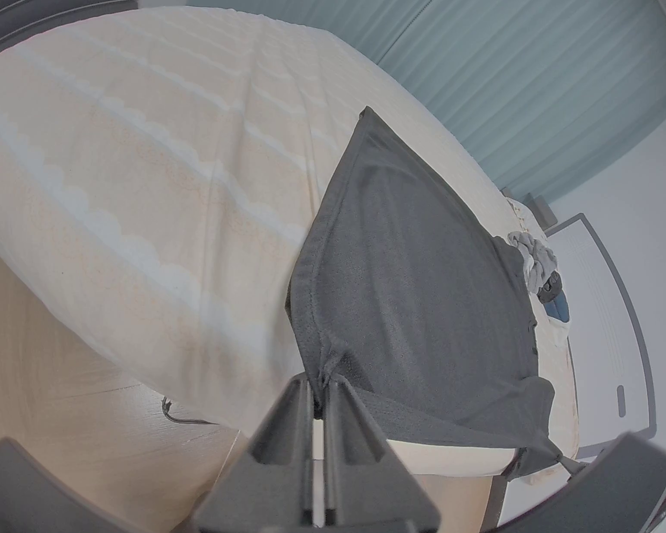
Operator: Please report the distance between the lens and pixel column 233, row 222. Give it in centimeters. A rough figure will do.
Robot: 13 cm
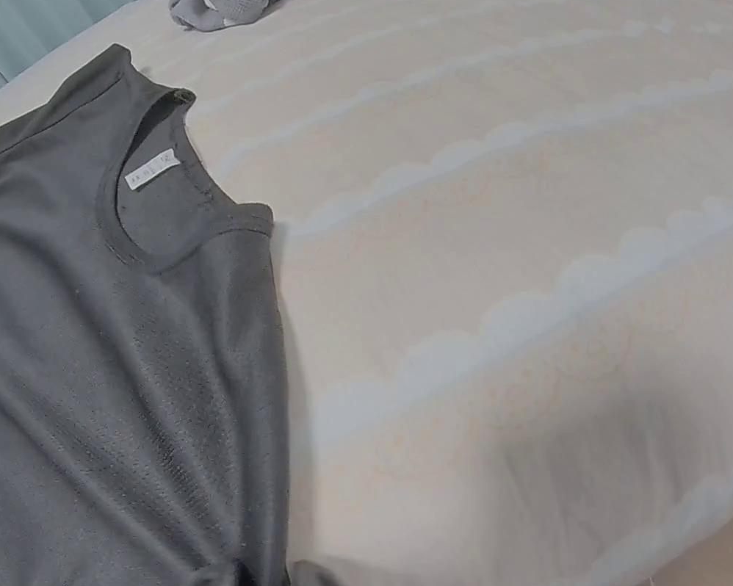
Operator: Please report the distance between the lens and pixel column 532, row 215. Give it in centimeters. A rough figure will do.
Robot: 14 cm
